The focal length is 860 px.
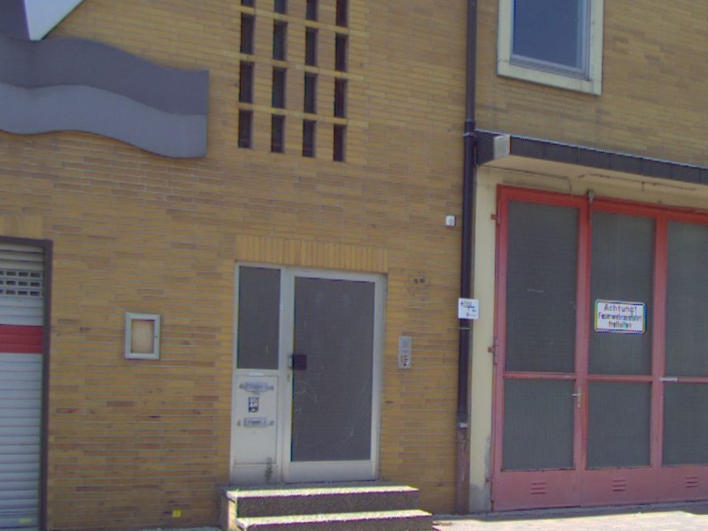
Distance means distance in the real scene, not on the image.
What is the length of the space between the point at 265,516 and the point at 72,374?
2080mm

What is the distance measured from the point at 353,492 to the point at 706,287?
18.2 ft

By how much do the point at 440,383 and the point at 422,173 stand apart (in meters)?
2.13

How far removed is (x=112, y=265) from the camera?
25.4 feet

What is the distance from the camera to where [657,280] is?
34.1ft

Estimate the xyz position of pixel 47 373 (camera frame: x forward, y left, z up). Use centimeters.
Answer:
(746, 265, -90)

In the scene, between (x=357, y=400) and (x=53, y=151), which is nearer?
(x=53, y=151)

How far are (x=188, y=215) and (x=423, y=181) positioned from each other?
2.54 meters

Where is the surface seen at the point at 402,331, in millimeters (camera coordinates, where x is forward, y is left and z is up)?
(8949, -507, -663)

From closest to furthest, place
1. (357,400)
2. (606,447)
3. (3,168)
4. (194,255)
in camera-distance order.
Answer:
(3,168) → (194,255) → (357,400) → (606,447)

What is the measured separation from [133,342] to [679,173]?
20.7 ft

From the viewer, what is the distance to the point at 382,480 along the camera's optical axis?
27.8 ft

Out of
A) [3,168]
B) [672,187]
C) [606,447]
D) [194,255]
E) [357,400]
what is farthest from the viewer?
[672,187]

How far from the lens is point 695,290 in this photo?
1069 cm

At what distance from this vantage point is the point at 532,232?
9.68 metres

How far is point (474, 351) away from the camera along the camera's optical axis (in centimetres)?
926

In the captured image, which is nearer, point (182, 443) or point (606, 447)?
point (182, 443)

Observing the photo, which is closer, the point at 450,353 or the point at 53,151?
the point at 53,151

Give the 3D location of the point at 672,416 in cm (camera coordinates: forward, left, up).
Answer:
(1043, -392, -178)

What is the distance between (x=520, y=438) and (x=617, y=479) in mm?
1463

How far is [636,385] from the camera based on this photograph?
10239 millimetres

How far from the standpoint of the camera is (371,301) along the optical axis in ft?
29.0

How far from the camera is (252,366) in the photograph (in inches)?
328
